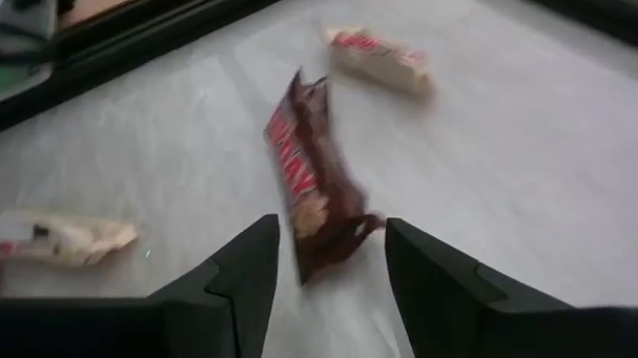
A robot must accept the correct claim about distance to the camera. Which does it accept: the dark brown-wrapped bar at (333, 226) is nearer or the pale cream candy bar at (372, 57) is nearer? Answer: The dark brown-wrapped bar is nearer.
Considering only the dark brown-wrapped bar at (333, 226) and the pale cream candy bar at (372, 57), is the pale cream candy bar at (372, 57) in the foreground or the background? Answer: The background.
